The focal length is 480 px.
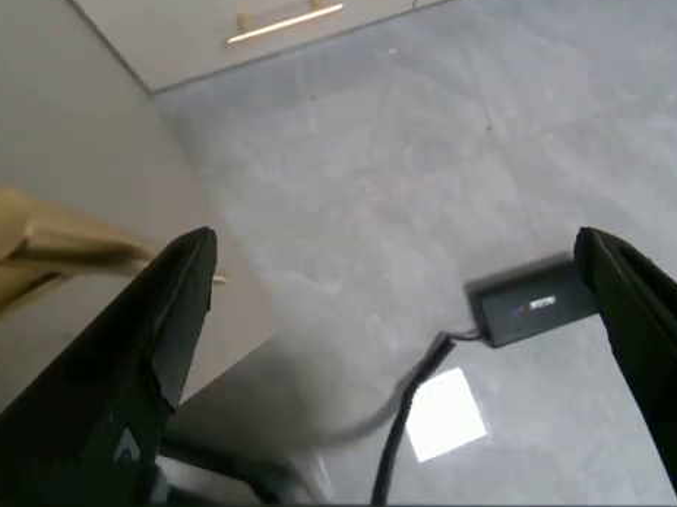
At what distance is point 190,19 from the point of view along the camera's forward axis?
58.1 centimetres

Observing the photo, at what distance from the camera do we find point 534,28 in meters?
0.812

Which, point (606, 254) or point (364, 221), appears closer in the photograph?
point (606, 254)

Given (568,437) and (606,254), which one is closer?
(606,254)

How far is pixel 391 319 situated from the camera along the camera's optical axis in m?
0.748

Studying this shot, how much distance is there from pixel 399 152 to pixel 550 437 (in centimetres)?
50.9

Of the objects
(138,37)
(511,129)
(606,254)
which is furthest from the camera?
(511,129)

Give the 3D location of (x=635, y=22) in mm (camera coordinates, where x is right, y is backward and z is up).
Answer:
(521, -804, 406)

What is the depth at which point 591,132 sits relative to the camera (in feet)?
2.576

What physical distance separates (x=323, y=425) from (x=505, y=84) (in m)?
0.638

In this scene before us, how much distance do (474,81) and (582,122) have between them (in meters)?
0.196

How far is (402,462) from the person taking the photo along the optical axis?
722 mm

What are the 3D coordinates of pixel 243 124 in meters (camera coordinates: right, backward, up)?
(-0.155, -0.793, 0.211)

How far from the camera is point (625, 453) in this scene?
0.717 m

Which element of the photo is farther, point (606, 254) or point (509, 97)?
point (509, 97)

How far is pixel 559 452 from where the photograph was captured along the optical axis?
2.359 ft

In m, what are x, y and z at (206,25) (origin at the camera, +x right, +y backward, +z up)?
(-0.163, -0.602, 0.284)

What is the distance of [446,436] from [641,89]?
66.9cm

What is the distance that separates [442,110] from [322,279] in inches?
13.68

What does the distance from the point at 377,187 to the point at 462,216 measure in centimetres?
14.5

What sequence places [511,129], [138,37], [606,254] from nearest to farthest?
1. [606,254]
2. [138,37]
3. [511,129]

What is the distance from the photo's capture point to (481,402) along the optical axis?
0.729 m

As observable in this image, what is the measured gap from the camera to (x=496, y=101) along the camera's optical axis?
0.794m
